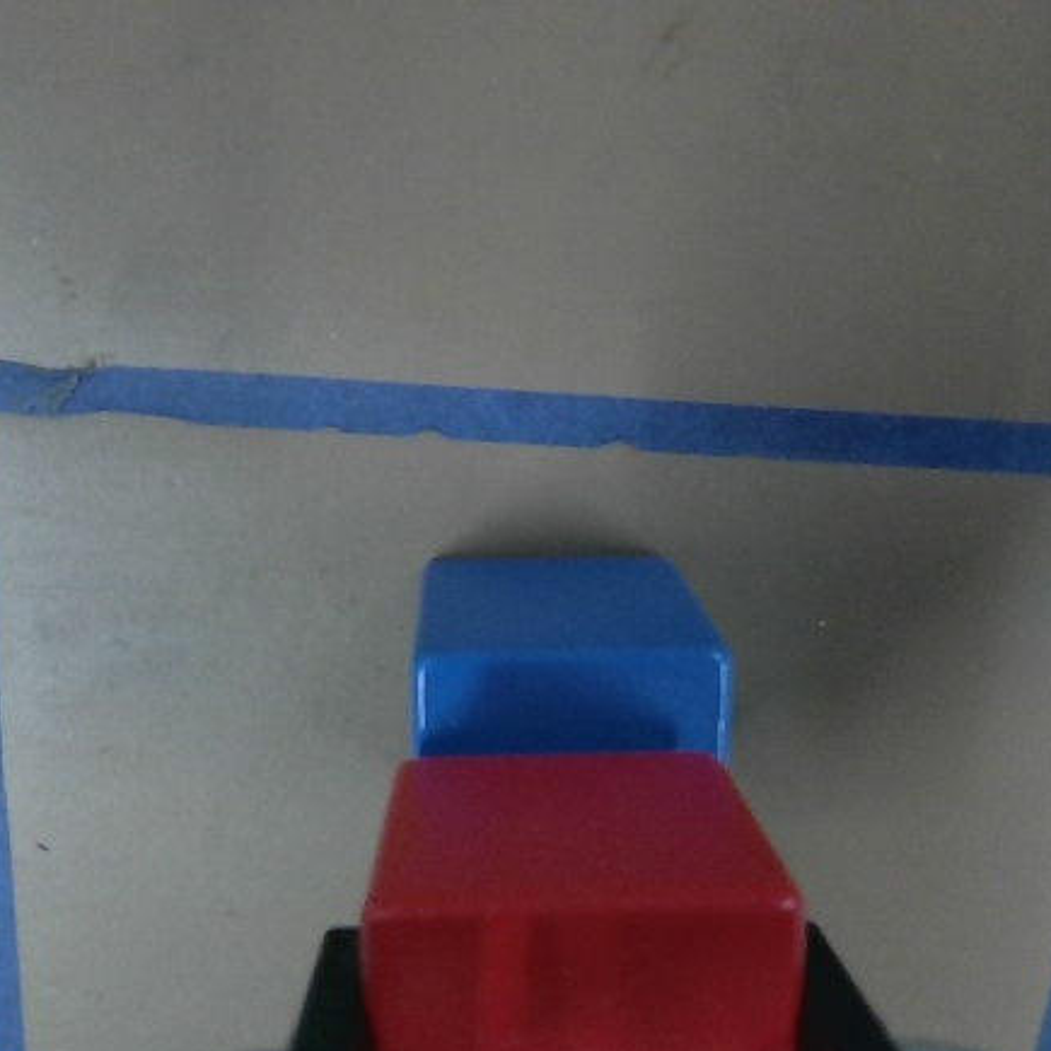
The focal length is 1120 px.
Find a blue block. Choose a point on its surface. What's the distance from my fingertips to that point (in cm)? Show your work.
Where the fingertips would meet: at (568, 984), depth ≈ 16.0 cm
Blue block: at (590, 653), depth ≈ 17.1 cm
Forward = object depth - fingertip depth = 17.1 - 16.0 = 1.1 cm
Right of the fingertips ≈ 0.4 cm
Down from the fingertips ≈ -4.6 cm
Distance = √(forward² + right² + down²) = √(1.1² + 0.4² + (-4.6)²) = 4.7 cm
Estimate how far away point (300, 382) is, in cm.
20.3
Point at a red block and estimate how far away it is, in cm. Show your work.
Location: (585, 919)
Opposite edges: (363, 956), (803, 956)
Size in pixels = 803 - 363 = 440 px
Actual size ≈ 5.1 cm
Distance from the camera = focal length · actual size / size in pixels = 1120 · 5.1 / 440 = 13.0 cm
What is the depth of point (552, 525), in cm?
21.3
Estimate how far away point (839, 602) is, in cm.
21.9
